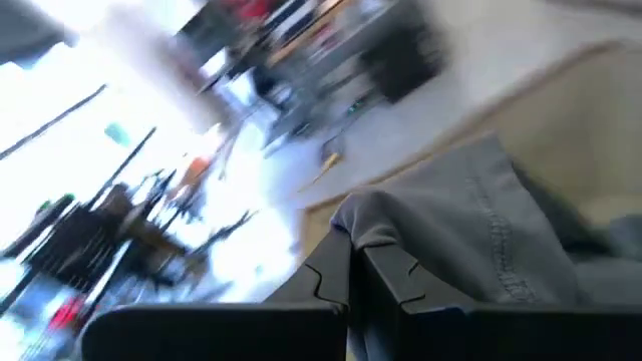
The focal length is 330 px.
- Depth reading at point (553, 76)?
(a) 25.1 centimeters
(b) 17.0 centimeters
- a
- Depth reading at the grey garment at pixel (369, 225)?
(a) 86.5 centimeters
(b) 42.1 centimeters
(c) 20.5 centimeters
(d) 10.0 centimeters
- d
- Depth reading at point (372, 248)?
(a) 5.0 centimeters
(b) 8.4 centimeters
(c) 1.7 centimeters
(d) 2.9 centimeters
- b
